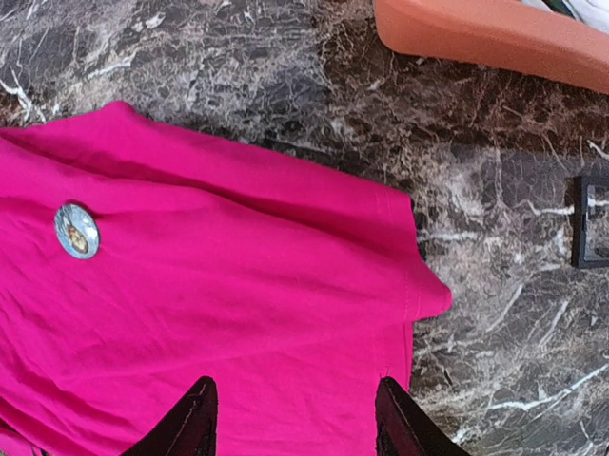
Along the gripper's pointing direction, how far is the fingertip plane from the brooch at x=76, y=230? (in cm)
Roughly 12.1 cm.
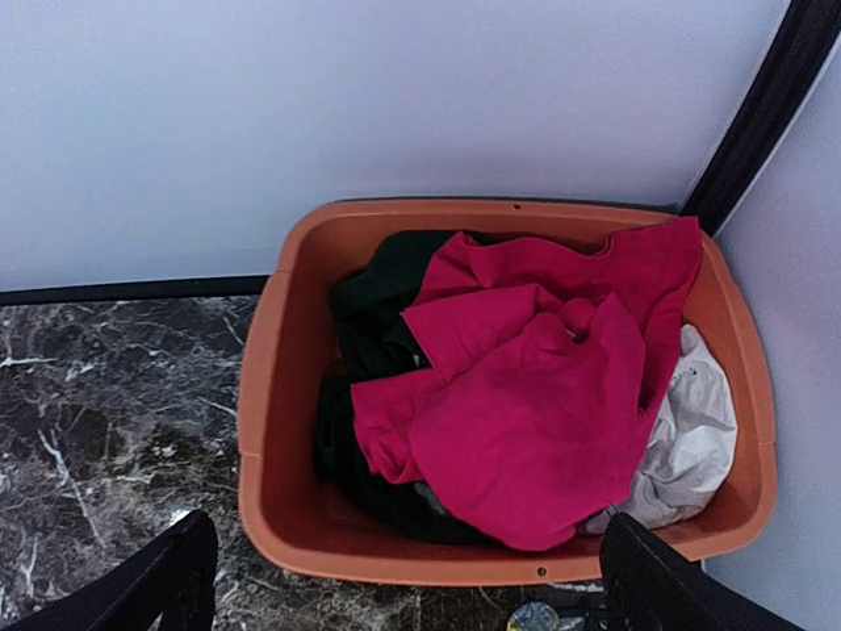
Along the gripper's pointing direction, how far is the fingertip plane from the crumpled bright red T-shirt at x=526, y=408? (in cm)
Roughly 13.7 cm.
